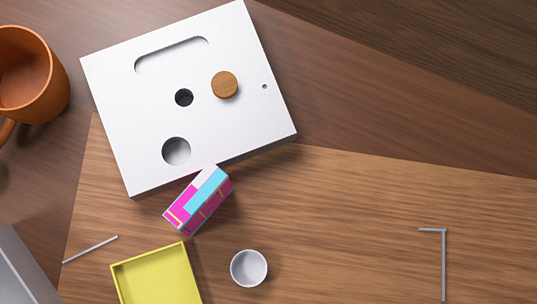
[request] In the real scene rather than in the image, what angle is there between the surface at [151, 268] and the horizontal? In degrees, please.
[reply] Roughly 0°.
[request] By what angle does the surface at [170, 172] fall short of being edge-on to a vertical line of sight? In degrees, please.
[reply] Roughly 90°.
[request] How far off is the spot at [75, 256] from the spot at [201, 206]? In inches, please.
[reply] Roughly 6.1 in.
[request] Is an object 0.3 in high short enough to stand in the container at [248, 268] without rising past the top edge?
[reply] Yes.
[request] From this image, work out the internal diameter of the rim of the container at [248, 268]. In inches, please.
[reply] Roughly 1.2 in.
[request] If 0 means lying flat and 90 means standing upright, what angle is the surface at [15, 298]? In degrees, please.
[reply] Roughly 0°.
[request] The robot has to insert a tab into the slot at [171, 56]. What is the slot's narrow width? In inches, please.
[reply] Roughly 0.8 in.
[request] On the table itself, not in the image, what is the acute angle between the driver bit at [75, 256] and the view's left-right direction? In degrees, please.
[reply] Roughly 26°.
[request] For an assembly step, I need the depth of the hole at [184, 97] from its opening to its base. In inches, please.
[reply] Roughly 1.2 in.
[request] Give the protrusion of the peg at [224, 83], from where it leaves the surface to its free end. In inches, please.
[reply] Roughly 0.4 in.
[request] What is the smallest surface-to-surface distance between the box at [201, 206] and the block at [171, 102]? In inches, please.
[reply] Roughly 0.2 in.
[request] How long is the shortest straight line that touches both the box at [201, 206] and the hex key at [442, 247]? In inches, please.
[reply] Roughly 6.8 in.
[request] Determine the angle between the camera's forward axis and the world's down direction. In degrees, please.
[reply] Roughly 10°.
